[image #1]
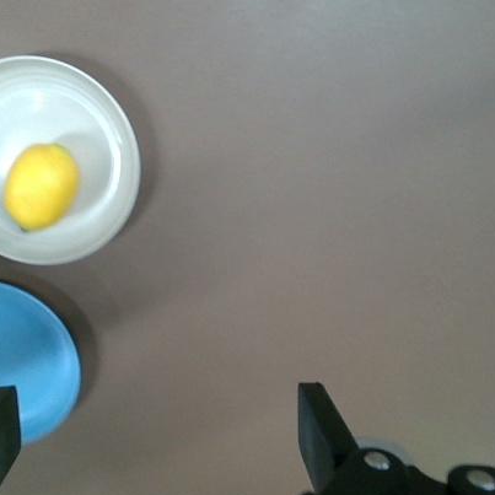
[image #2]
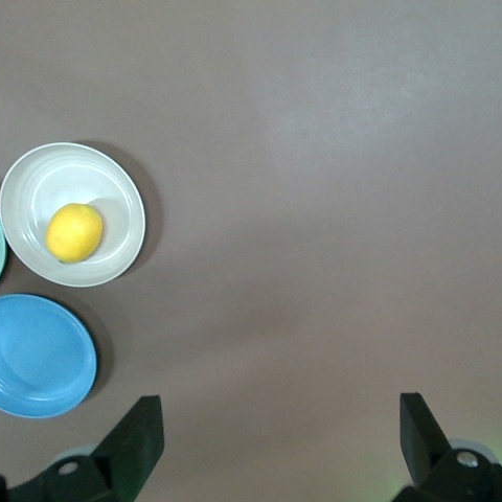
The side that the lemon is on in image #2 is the left.
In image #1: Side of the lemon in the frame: left.
